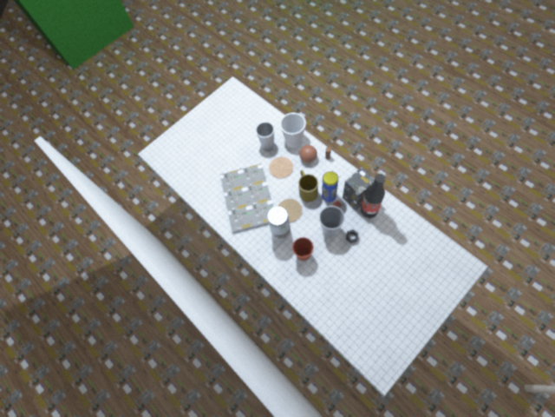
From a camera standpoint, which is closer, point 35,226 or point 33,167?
point 35,226

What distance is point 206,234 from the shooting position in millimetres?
2013

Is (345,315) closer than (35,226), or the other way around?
(345,315)

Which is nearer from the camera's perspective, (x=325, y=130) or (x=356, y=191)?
(x=356, y=191)

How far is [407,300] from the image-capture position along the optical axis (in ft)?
3.777

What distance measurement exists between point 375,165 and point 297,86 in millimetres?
737

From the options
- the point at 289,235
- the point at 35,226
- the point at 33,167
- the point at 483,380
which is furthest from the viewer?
the point at 33,167

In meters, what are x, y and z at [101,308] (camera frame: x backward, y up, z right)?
(-1.899, -0.510, -0.895)

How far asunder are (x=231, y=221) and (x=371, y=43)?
5.923 feet

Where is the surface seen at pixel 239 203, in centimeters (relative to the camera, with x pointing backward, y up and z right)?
(-131.8, 1.7, -13.3)

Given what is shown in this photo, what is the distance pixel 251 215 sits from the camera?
1296 millimetres

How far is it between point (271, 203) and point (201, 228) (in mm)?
834

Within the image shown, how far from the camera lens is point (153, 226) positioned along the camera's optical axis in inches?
81.21

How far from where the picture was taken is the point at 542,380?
5.247 ft

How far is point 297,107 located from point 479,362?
1651mm

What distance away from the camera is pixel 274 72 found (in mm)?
2439

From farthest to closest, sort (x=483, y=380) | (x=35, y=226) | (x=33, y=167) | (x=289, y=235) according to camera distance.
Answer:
(x=33, y=167)
(x=35, y=226)
(x=483, y=380)
(x=289, y=235)

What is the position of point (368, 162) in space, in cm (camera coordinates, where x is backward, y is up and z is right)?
(-210.7, 26.2, 51.7)

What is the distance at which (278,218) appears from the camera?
1147 mm

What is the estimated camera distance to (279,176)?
1363 millimetres

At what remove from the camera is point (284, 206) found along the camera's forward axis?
51.70 inches

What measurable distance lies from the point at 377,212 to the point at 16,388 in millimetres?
1871

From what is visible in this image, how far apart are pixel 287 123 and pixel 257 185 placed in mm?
257
